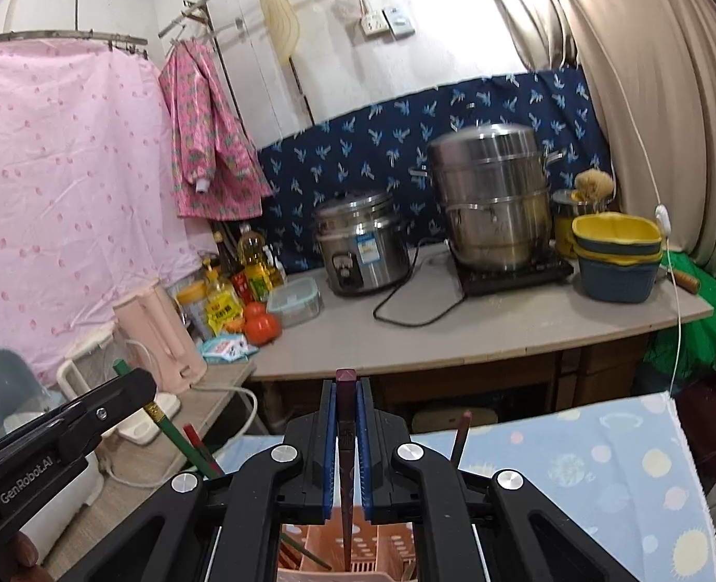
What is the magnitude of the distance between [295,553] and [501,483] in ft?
0.948

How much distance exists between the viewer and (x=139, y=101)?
79.1 centimetres

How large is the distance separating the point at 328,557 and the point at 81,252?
34.04 inches

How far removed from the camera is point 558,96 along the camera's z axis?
70.7cm

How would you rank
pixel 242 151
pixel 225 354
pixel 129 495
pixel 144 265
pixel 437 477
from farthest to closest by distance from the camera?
pixel 242 151
pixel 144 265
pixel 225 354
pixel 129 495
pixel 437 477

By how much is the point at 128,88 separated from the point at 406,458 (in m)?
1.290

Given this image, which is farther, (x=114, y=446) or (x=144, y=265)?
(x=144, y=265)

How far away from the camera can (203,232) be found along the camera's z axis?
104.4cm

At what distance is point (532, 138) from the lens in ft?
1.857

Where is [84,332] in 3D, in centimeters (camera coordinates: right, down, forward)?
(-68.6, 9.2, 59.0)

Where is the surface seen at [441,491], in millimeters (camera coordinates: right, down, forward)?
(19, 43, 58)

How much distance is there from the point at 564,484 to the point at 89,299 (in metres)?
1.026

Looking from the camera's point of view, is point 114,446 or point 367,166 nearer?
point 114,446

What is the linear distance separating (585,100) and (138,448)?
4.774 feet

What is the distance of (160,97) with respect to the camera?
86.9cm

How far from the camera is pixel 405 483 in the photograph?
0.219 feet

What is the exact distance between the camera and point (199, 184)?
2.924 ft

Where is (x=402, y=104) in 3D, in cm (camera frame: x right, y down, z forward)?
(14.3, -58.5, 87.9)

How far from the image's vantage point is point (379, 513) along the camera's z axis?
5.9 cm

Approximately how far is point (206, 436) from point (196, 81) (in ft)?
3.534

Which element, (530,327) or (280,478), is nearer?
(280,478)

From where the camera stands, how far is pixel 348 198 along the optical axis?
2.812 ft

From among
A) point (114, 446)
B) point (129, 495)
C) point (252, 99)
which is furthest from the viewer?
point (252, 99)
